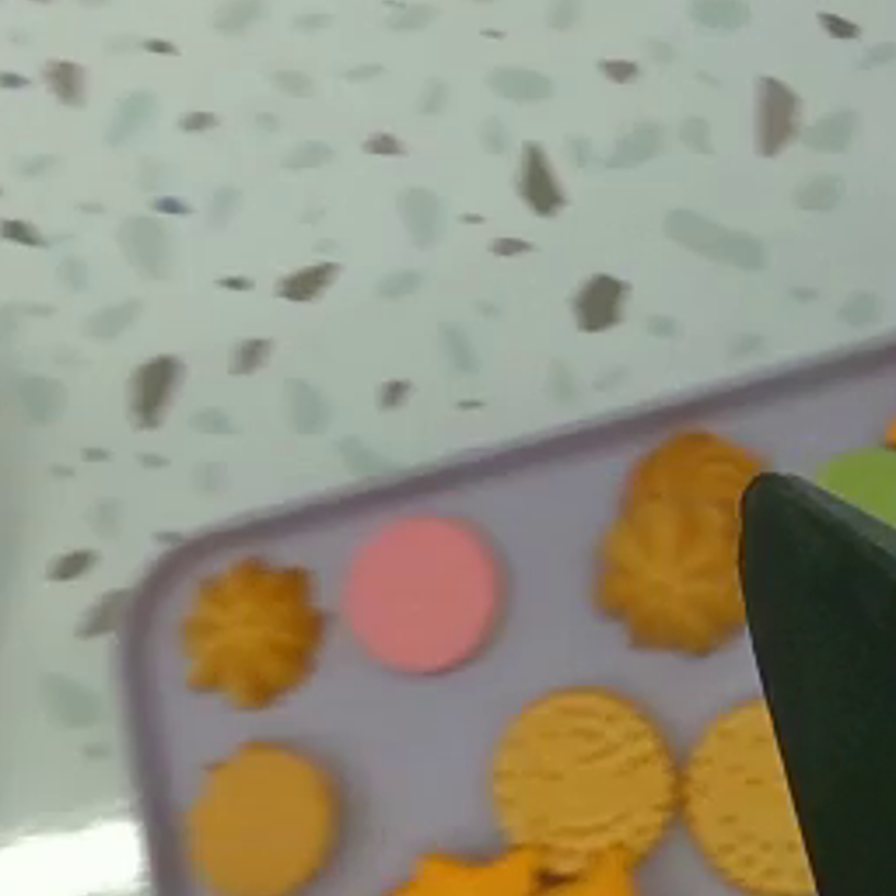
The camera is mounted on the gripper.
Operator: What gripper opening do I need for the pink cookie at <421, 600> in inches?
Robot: approximately 1.7 in
